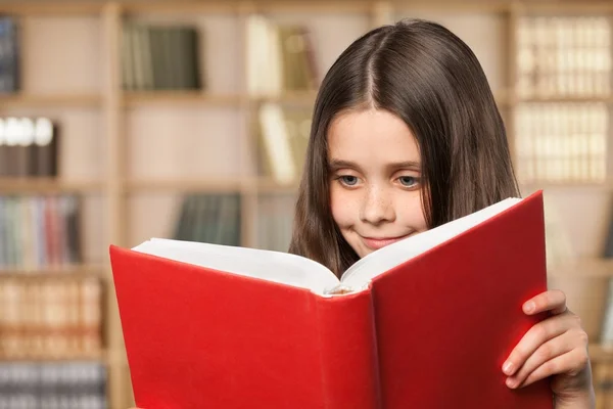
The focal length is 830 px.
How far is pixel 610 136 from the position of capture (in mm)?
4062

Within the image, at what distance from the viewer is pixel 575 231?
161 inches

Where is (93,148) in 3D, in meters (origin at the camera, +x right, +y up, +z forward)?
(-1.03, 0.27, 4.01)

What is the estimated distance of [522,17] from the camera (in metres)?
3.92

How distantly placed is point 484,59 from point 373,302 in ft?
11.2

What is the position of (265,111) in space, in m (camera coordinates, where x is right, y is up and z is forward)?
(-0.18, 0.41, 3.71)

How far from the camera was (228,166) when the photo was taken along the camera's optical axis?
13.2 ft

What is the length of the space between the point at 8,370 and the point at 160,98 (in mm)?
1389

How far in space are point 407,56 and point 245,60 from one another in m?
2.76

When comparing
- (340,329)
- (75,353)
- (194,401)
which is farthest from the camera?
(75,353)

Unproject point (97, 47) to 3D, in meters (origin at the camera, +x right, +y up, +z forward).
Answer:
(-1.01, 0.76, 4.01)

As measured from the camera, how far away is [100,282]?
381cm

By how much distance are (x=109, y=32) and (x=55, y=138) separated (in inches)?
21.7

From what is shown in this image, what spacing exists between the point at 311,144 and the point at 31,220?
2774 mm

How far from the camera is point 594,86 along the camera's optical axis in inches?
148

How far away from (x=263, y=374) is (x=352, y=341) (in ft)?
0.45

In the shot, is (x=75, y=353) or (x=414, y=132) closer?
(x=414, y=132)

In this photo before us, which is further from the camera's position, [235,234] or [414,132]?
[235,234]

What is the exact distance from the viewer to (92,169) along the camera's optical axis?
4.02 m

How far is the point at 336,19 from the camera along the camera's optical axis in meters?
4.01

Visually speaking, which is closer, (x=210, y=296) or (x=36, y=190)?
(x=210, y=296)

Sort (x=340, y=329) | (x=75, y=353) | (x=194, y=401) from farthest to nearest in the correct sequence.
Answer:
(x=75, y=353) → (x=194, y=401) → (x=340, y=329)

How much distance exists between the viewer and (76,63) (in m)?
4.00
